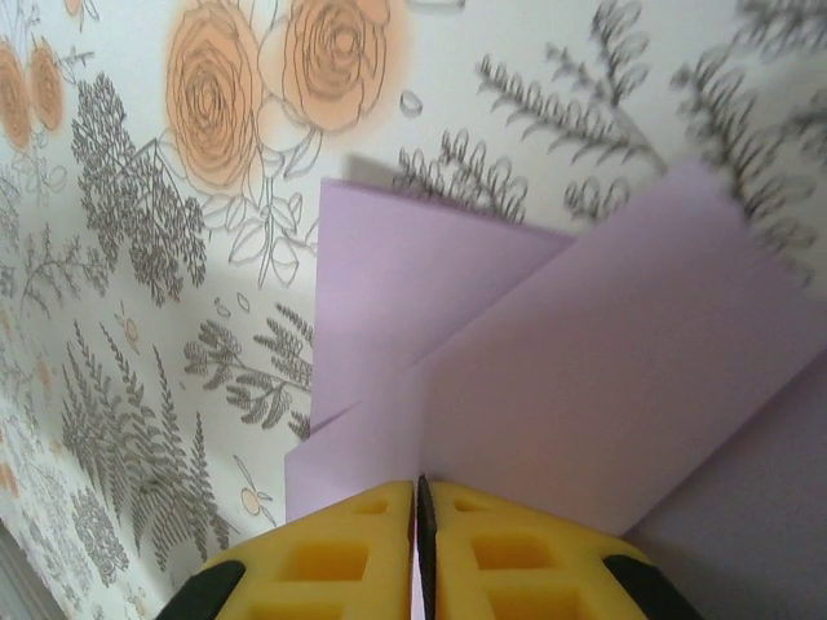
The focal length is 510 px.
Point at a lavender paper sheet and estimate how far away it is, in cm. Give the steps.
Position in the image: (584, 394)
Endpoints: (482, 313), (633, 522)
Apparent size = sqrt((633 - 482)^2 + (522 - 313)^2) = 258 px
Physical size: about 3.6 cm
Depth = focal length * physical size / apparent size = 510 * 3.6 / 258 = 7.1 cm
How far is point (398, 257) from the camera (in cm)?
8.6
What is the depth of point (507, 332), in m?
0.076
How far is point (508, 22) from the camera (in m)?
0.067
